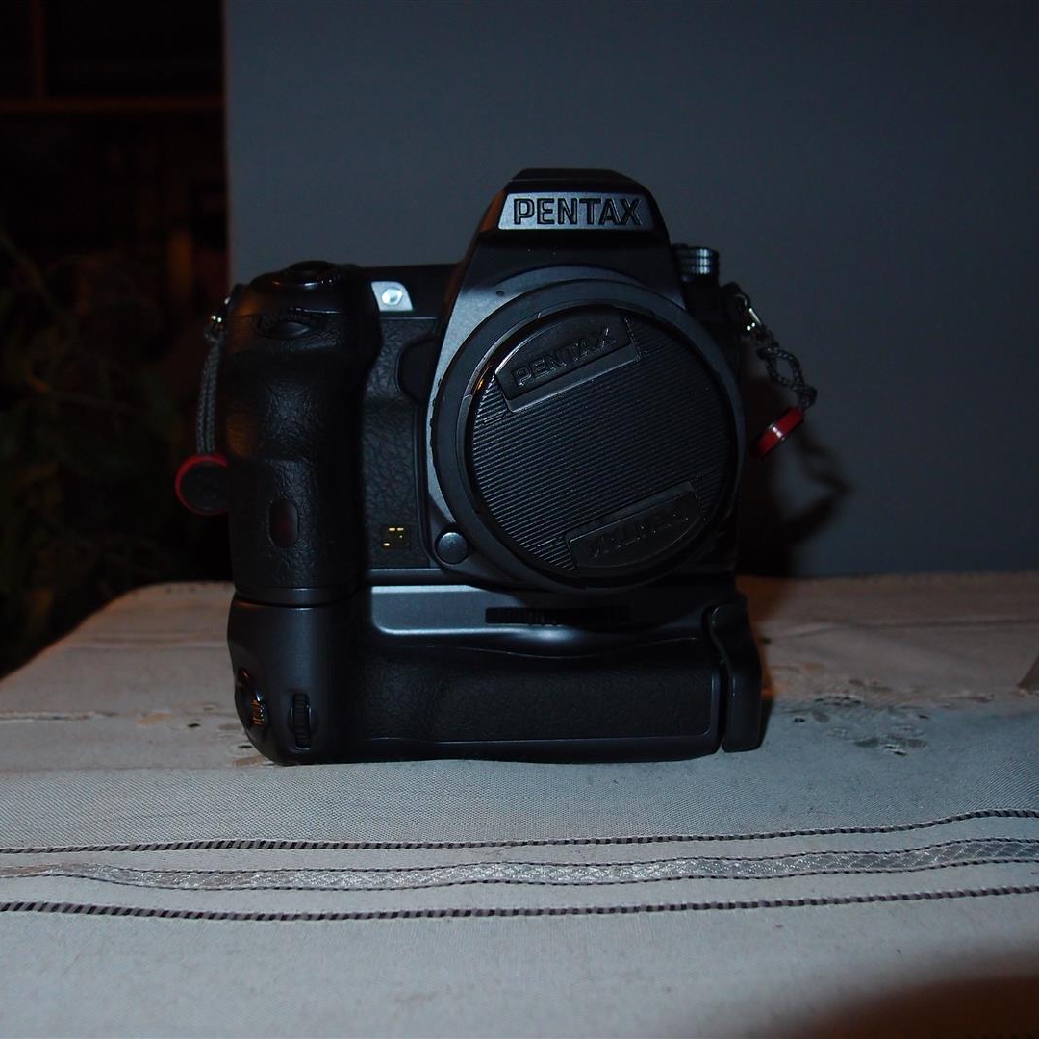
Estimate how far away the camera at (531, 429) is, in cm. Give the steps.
Opposite edges: (198, 401), (813, 401)
Physical span ≈ 14.4 cm
Span in pixels = 813 - 198 = 615 px
Focal length ≈ 1120 px
Depth = focal length · physical span / span in pixels = 1120 · 14.4 / 615 = 26.2 cm
